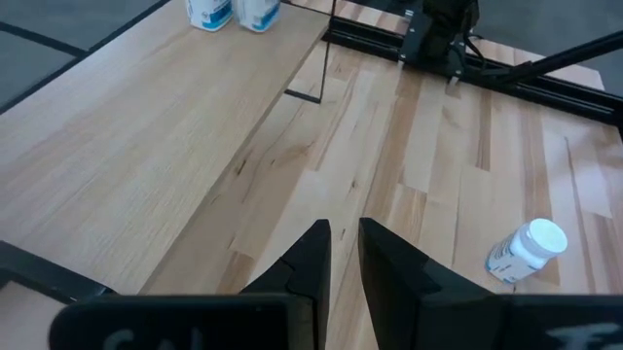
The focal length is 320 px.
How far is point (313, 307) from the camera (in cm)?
5.7
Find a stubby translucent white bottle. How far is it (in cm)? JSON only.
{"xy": [520, 256], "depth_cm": 33.7}
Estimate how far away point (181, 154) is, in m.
0.26
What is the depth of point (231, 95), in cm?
30.8
